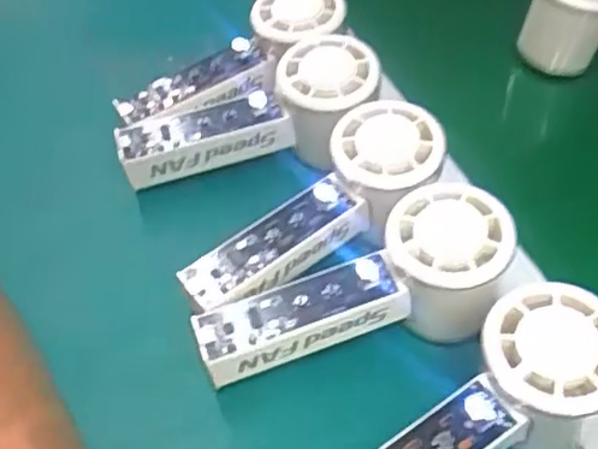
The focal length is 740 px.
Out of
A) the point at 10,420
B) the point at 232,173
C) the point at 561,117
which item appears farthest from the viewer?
the point at 561,117

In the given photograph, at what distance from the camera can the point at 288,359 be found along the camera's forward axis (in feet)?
1.131

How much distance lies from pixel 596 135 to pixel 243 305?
0.355m

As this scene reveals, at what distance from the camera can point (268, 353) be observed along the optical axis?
13.24 inches

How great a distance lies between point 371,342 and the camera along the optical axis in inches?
14.25

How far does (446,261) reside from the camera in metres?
0.323

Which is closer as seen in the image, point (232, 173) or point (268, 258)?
point (268, 258)

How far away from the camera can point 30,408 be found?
286 mm

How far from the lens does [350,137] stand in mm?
374

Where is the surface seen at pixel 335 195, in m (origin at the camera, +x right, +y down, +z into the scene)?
(0.018, -0.015, 0.371)

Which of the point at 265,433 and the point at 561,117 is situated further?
the point at 561,117

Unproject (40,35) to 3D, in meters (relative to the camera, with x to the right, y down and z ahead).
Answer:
(-0.232, -0.169, 0.661)

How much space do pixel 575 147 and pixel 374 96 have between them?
0.254 metres

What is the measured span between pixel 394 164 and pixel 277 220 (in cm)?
6.4

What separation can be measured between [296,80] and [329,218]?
0.291 ft

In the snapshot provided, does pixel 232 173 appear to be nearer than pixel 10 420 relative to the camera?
No

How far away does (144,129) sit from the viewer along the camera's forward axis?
414 millimetres

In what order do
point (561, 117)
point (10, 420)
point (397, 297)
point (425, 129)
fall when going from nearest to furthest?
point (10, 420)
point (397, 297)
point (425, 129)
point (561, 117)

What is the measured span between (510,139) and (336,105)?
0.753 feet

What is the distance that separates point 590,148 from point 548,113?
0.158 feet

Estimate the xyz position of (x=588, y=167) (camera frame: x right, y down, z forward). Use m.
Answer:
(0.229, -0.045, 0.582)

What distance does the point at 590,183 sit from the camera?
58.9 centimetres

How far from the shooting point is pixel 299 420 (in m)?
0.345
